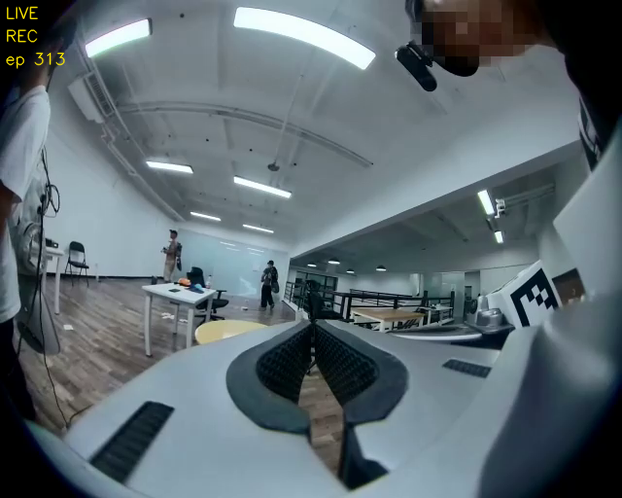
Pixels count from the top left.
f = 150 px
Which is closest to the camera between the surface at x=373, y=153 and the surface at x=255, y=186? the surface at x=373, y=153
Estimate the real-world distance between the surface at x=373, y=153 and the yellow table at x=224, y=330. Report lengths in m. 3.23 meters
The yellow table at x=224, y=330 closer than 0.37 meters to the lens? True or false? false
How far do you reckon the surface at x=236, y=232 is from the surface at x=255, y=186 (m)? 3.96 meters
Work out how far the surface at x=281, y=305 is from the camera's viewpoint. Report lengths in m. 5.45 meters
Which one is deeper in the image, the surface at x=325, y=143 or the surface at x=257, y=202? the surface at x=257, y=202
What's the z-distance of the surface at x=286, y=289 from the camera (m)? 6.40 meters
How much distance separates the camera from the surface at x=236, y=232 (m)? 6.03 meters
